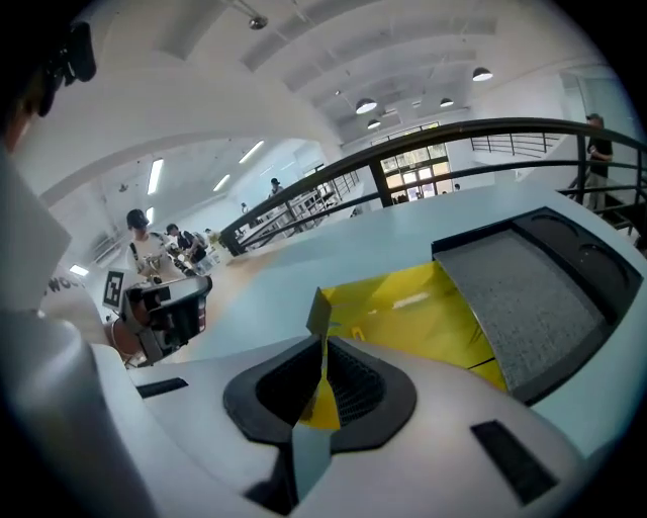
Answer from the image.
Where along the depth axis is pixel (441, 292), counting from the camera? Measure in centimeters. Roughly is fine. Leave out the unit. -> 18
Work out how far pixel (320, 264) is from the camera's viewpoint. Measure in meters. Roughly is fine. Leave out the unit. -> 0.46
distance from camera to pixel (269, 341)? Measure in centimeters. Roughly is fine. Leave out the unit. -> 28
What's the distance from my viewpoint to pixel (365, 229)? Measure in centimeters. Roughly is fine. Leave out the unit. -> 54
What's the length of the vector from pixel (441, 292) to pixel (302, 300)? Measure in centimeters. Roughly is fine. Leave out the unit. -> 27
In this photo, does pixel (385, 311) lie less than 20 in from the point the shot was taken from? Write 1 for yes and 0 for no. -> 1
